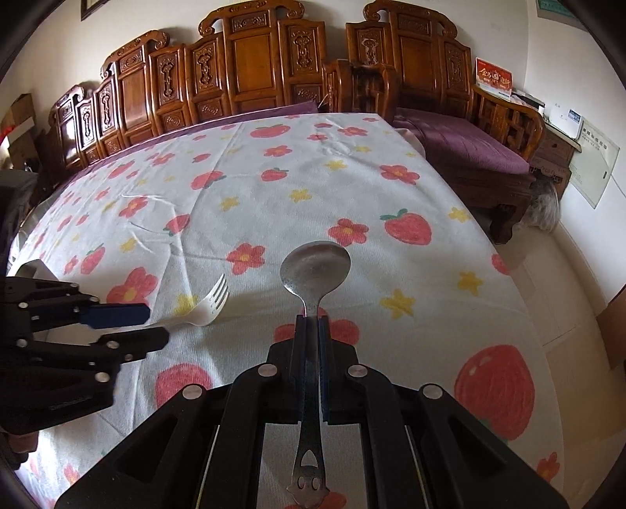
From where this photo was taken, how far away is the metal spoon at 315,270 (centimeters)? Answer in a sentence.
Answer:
The distance between the lens and the metal spoon at 315,270 is 14.4 centimeters.
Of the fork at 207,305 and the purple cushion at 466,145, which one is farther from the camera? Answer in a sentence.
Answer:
Of the pair the purple cushion at 466,145 and the fork at 207,305, the one farther out is the purple cushion.
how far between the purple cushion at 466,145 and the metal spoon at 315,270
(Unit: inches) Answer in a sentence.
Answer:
The segment joining the purple cushion at 466,145 and the metal spoon at 315,270 has a length of 30.1 inches.
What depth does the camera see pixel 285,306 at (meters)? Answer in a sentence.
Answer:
In this image, the depth of pixel 285,306 is roughly 0.170 meters.
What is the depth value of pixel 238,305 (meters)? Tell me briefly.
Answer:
The range from the camera to pixel 238,305 is 0.172 meters.
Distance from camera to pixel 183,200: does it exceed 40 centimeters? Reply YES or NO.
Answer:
NO.
